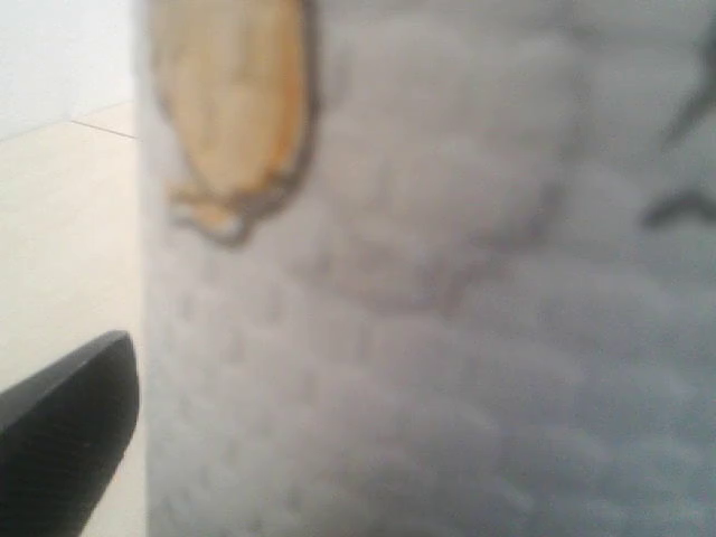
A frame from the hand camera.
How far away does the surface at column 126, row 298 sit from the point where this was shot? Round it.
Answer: 39cm, roughly.
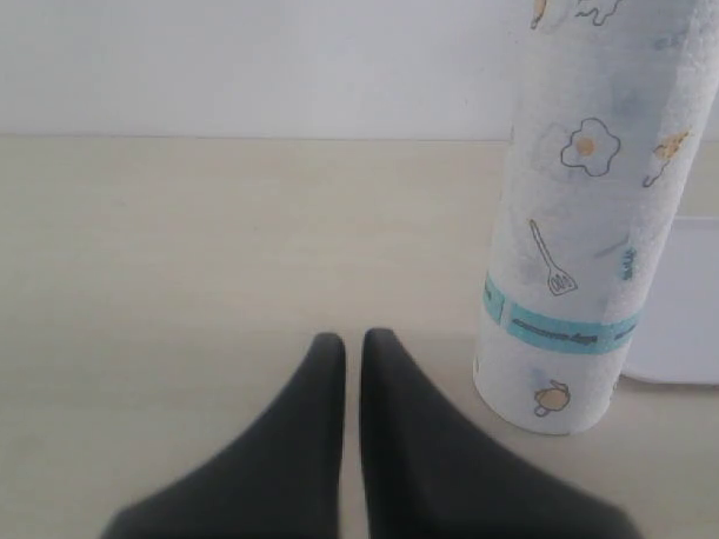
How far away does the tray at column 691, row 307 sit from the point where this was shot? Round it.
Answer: 42cm, roughly.
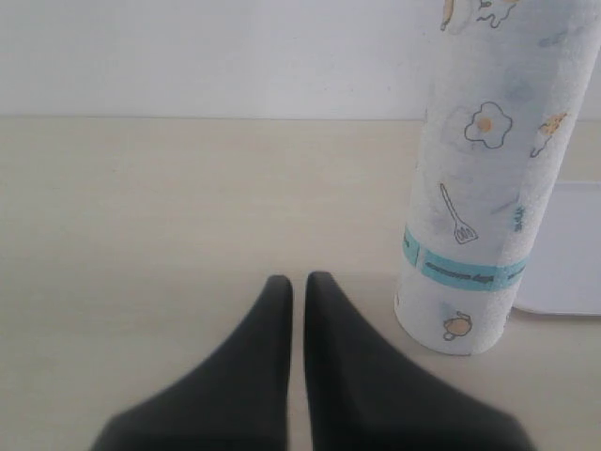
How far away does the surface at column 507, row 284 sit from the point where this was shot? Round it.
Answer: 30cm, roughly.
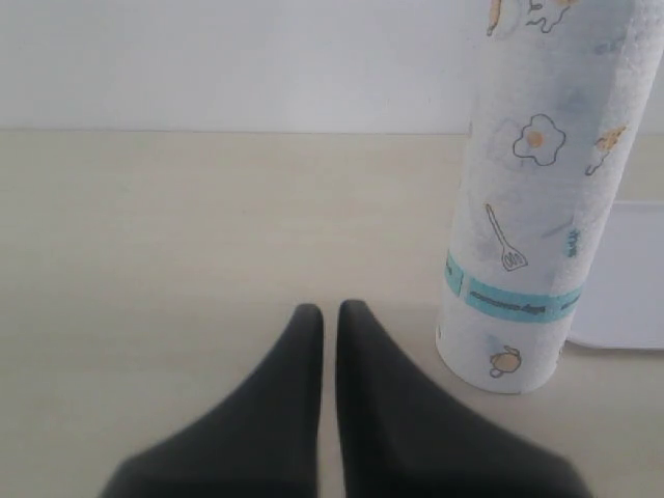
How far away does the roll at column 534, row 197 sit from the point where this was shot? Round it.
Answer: 26cm, roughly.
